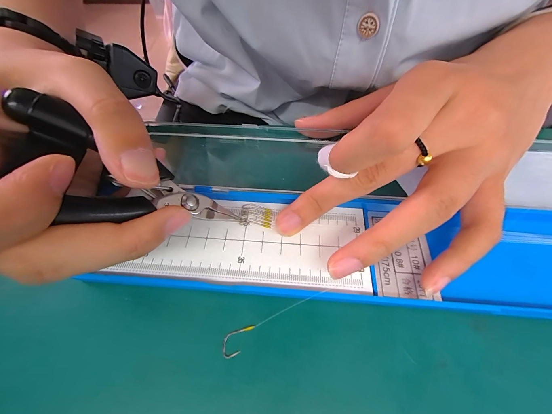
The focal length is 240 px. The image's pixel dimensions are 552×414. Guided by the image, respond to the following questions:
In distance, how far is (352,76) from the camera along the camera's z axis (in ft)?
0.52

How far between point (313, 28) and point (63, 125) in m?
0.14

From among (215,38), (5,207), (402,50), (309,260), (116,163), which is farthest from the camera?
(215,38)

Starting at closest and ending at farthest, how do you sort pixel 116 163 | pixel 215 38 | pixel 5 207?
pixel 5 207 < pixel 116 163 < pixel 215 38

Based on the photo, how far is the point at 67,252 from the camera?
0.265ft

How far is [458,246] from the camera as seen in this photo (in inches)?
4.42

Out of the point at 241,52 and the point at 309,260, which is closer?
the point at 309,260

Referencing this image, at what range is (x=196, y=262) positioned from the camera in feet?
0.41

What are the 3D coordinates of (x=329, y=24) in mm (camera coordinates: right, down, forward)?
(31, -106, 142)

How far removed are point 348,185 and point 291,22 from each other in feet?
0.35

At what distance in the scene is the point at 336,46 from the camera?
0.487 feet

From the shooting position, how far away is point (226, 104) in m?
0.25

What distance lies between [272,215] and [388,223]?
2.41 inches

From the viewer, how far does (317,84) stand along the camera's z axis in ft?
0.56

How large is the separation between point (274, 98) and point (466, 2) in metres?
0.14

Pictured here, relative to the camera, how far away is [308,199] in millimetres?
127

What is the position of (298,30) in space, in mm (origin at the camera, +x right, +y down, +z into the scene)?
(13, -106, 147)

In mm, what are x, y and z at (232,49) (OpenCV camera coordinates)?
(-32, -118, 184)

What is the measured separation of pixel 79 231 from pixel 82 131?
4.5cm

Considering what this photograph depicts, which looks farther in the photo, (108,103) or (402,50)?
(402,50)

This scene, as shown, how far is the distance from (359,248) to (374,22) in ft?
0.40

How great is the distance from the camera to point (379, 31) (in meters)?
0.14

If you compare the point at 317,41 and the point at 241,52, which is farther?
the point at 241,52
